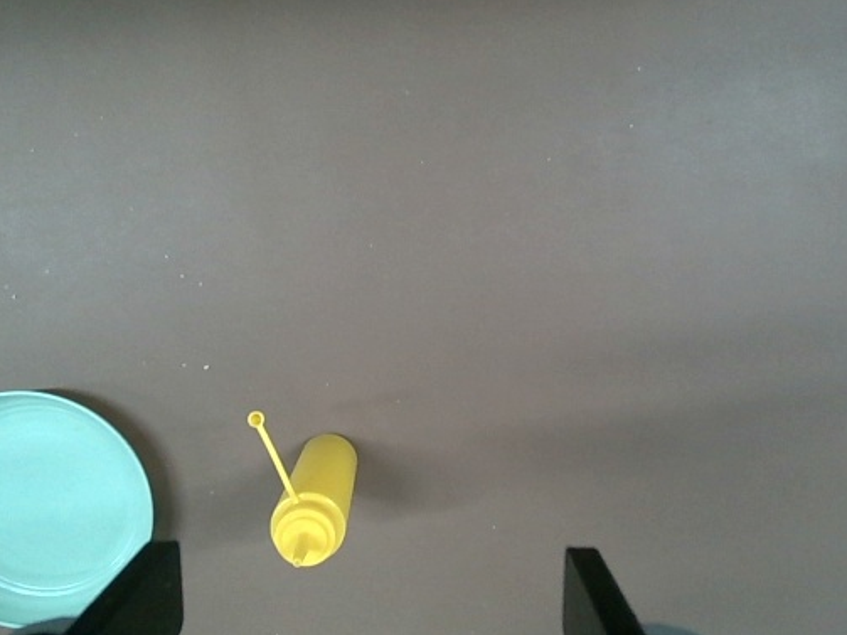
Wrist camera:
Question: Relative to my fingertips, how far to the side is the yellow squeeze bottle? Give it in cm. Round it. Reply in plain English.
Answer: Maybe 6 cm to the left.

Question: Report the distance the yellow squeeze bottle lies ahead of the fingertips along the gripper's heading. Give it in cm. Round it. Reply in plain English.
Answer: It's 23 cm.

